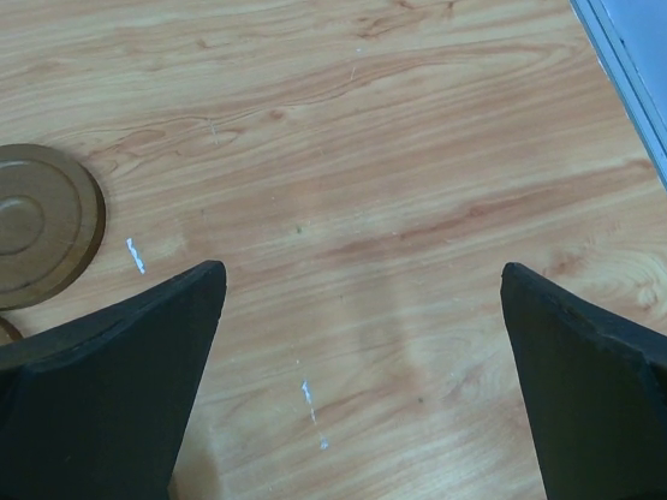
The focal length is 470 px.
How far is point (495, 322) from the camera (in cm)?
30.9
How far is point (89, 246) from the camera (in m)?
0.297
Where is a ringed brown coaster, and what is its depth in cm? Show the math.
Location: (52, 201)
Edge pixels: (52, 149), (52, 295)
Size in the image = 295 - 149 = 146 px
True size ≈ 9.7 cm
Distance = focal length * true size / size in the image = 470 * 9.7 / 146 = 31.2 cm
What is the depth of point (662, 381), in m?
0.065
